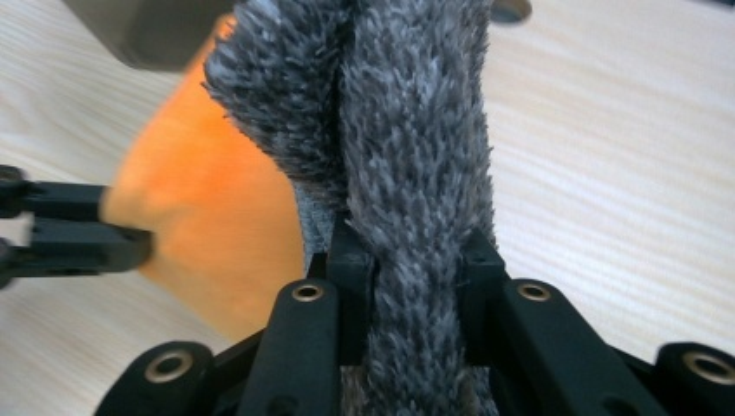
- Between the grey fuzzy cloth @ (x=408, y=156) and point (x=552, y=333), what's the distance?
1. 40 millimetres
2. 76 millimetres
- 1. 40 millimetres
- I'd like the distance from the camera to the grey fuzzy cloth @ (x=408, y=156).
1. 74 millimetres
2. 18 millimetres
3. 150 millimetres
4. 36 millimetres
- 1. 74 millimetres
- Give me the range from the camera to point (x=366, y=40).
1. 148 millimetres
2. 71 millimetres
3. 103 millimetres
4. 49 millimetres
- 2. 71 millimetres
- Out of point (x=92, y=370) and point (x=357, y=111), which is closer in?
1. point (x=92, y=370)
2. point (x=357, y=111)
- 2. point (x=357, y=111)
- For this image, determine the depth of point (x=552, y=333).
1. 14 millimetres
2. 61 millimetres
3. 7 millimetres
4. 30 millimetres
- 2. 61 millimetres
